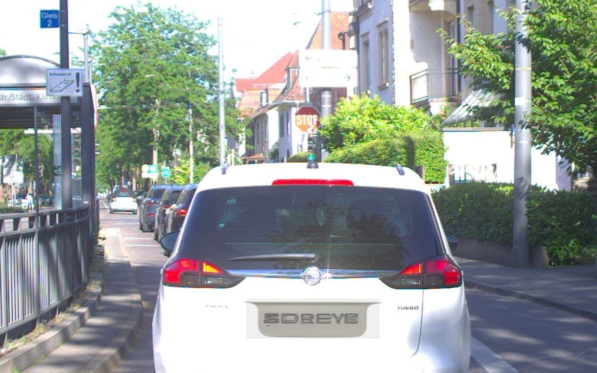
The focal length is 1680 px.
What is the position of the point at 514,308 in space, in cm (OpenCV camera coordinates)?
(268, 150, 2074)

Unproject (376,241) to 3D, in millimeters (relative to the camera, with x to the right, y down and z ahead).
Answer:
(417, 290, 8908)

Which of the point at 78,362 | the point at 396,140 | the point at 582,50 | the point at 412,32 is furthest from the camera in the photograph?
the point at 412,32

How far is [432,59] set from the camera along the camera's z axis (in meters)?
60.4

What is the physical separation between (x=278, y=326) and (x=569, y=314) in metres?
11.0

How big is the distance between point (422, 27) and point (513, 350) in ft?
150

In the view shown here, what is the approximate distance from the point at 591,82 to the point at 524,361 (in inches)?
569

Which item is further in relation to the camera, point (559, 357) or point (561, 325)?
point (561, 325)

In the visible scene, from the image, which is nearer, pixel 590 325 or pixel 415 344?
pixel 415 344

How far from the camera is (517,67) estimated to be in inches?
1106

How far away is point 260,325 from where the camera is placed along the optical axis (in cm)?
887

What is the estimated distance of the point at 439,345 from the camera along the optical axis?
888cm

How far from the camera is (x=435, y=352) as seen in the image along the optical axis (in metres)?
8.93

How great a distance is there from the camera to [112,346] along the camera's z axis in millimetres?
14345

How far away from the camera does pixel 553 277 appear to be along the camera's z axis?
25.2 meters

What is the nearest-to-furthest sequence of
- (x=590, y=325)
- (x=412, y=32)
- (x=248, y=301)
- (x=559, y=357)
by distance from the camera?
(x=248, y=301) < (x=559, y=357) < (x=590, y=325) < (x=412, y=32)

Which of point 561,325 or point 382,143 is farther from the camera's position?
point 382,143

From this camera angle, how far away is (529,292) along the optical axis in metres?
22.7

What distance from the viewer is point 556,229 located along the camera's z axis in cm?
2761

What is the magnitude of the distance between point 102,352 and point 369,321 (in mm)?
5308

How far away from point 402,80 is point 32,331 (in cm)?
4918

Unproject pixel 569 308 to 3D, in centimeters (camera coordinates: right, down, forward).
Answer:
(335, 150, 2069)

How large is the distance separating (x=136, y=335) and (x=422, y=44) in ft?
150
